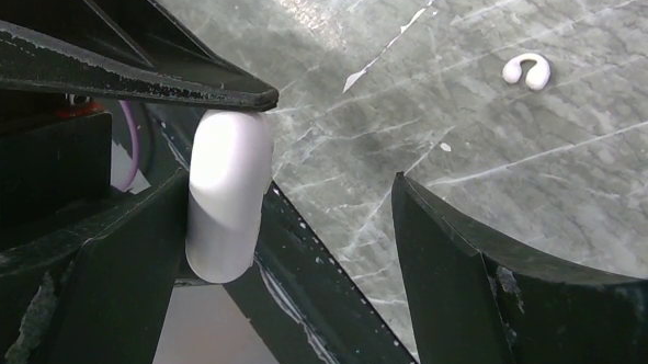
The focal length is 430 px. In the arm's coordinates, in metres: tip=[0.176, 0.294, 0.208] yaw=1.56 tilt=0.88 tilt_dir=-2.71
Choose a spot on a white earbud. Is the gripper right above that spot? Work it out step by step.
White earbud: pixel (540, 74)
Going straight down, the gripper lands at: (422, 131)
Error right in the image ~ 0.076 m
Error up in the image ~ 0.041 m
Image right, in the arm's axes = (cos(yaw), sin(yaw)) = (cos(1.56), sin(1.56)) = (0.011, 1.000)
Image up, in the arm's axes = (-sin(yaw), cos(yaw)) = (-1.000, 0.011)
Move = error right * image right + error up * image up = 0.076 * (0.011, 1.000) + 0.041 * (-1.000, 0.011) = (-0.040, 0.076) m
New position = tip + move = (0.176, 0.294) + (-0.040, 0.076) = (0.136, 0.370) m
Distance to move = sqrt((-0.040)**2 + 0.076**2) = 0.086 m
Lined up (within 0.02 m)? 0.086 >= 0.02, so no
